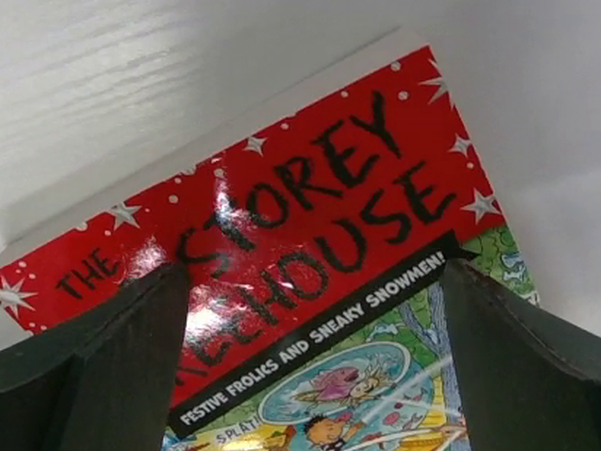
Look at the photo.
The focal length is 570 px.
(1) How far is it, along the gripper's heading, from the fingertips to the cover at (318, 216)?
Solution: 0.7 centimetres
